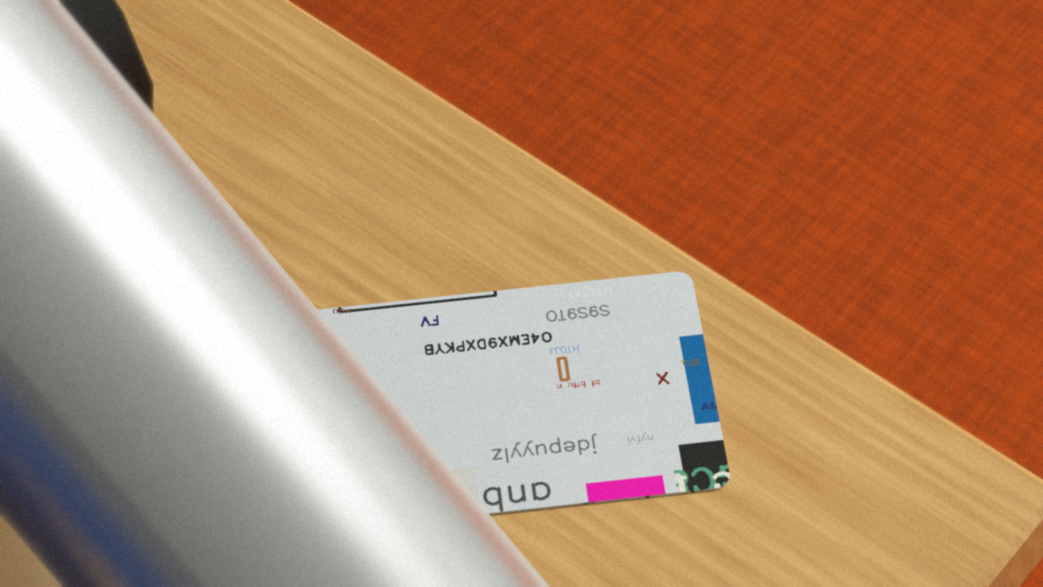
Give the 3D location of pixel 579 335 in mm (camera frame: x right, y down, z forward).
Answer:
(12, 9, 505)

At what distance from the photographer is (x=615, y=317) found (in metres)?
0.508

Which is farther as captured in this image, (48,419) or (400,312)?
(400,312)

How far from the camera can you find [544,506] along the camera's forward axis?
1.579 feet

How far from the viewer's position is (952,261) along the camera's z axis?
1.573 metres

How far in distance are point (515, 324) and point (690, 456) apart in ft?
0.159

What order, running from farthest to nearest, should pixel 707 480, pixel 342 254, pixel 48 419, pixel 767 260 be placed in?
1. pixel 767 260
2. pixel 342 254
3. pixel 707 480
4. pixel 48 419

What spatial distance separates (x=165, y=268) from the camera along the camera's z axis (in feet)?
0.861

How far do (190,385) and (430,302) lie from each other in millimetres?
251

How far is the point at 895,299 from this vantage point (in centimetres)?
155.6

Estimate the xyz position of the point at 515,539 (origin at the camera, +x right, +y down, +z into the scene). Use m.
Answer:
(-0.001, 0.049, 0.478)

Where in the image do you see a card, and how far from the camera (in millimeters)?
[553,388], 498 millimeters

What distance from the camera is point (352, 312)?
510 millimetres

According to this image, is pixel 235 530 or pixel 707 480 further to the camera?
pixel 707 480

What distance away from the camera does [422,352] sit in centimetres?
50.3

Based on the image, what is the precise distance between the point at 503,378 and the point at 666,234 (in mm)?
1097

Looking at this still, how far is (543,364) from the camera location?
501 mm

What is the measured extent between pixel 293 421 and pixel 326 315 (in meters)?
0.246
